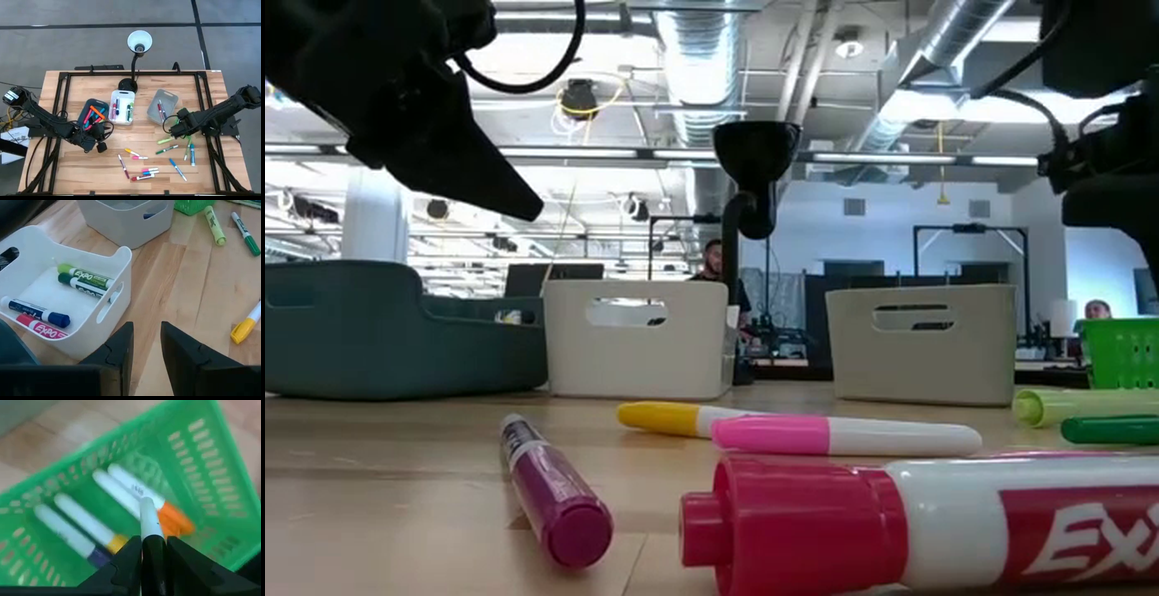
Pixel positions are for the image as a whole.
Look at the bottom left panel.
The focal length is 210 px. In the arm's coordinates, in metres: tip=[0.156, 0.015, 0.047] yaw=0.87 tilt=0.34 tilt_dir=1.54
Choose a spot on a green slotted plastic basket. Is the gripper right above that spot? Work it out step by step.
Green slotted plastic basket: at (210, 466)
Spot straight below the gripper: (155, 541)
Gap right in the picture ≈ 0.054 m
Gap up in the picture ≈ 0.040 m
Picture right, in the arm's axes = (cos(yaw), sin(yaw)) = (cos(0.87), sin(0.87)) = (0.645, 0.764)
Picture up, in the arm's axes = (-sin(yaw), cos(yaw)) = (-0.764, 0.645)
Move = gap right × picture right + gap up × picture up = 0.054 × (0.645, 0.764) + 0.040 × (-0.764, 0.645) = (0.004, 0.067) m
New position = tip + move = (0.156, 0.015) + (0.004, 0.067) = (0.160, 0.082) m
Distance to move = √(0.004² + 0.067²) = 0.067 m
Lined up (within 0.02 m)? 0.067 ≥ 0.02, so no
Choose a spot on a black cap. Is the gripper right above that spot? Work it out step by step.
Black cap: at (151, 550)
Spot straight below the gripper: (155, 541)
Gap right in the picture ≈ -0.007 m
Gap up in the picture ≈ 0.001 m
Picture right, in the arm's axes = (cos(yaw), sin(yaw)) = (cos(0.87), sin(0.87)) = (0.645, 0.764)
Picture up, in the arm's axes = (-sin(yaw), cos(yaw)) = (-0.764, 0.645)
Move = gap right × picture right + gap up × picture up = -0.007 × (0.645, 0.764) + 0.001 × (-0.764, 0.645) = (-0.005, -0.005) m
New position = tip + move = (0.156, 0.015) + (-0.005, -0.005) = (0.151, 0.010) m
Distance to move = √((-0.005)² + (-0.005)²) = 0.007 m
Lined up (within 0.02 m)? 0.007 < 0.02, so yes
